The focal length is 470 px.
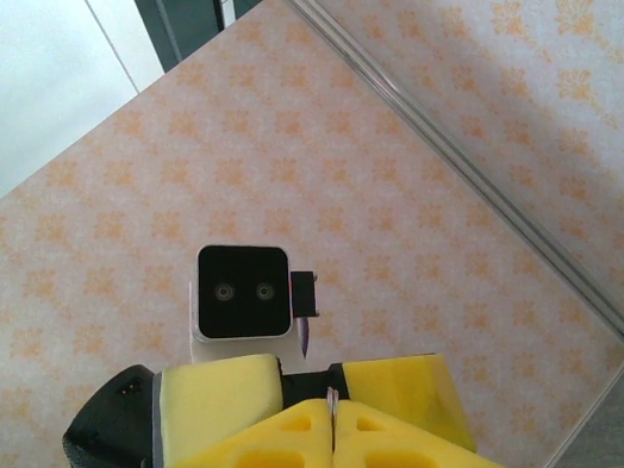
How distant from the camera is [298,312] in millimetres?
214

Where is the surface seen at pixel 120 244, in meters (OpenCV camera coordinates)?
(-0.320, 0.018, 0.798)

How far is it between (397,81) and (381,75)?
0.03 meters

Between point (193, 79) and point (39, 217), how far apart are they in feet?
1.17

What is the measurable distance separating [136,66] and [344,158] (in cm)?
215.5

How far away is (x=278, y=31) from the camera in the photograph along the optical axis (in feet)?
2.97

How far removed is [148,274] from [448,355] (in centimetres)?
53.3

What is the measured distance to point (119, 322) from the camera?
771mm

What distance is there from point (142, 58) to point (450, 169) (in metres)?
2.26

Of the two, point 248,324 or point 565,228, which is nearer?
point 248,324

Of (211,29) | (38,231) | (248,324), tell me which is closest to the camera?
(248,324)

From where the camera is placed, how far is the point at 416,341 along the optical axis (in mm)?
802

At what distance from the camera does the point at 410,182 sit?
863mm

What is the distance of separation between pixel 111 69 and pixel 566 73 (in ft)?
7.95

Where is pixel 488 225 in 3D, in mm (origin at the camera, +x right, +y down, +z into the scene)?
(332, -16, 856)

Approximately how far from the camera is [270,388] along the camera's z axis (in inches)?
4.44

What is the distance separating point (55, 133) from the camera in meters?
2.47

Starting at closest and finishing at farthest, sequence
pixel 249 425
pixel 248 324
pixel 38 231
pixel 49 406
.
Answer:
pixel 249 425 < pixel 248 324 < pixel 49 406 < pixel 38 231

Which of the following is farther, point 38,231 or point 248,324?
point 38,231

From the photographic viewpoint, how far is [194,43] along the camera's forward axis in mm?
3044

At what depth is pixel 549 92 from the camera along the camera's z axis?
622mm

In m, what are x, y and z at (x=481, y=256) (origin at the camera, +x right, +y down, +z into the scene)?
(0.314, 0.042, 0.843)

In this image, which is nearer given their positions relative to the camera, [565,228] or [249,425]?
[249,425]
